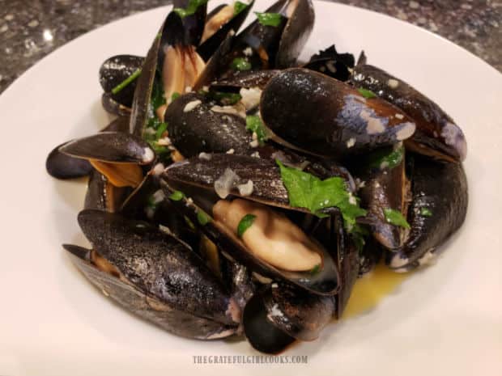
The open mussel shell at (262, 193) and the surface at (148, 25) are 13.7 cm apart.
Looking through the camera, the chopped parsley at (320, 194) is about 21.4 cm away.
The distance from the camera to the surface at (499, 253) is 23.1 cm.
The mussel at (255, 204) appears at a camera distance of 23.0 cm.
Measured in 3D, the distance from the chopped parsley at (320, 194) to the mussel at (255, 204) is 2.6 cm.
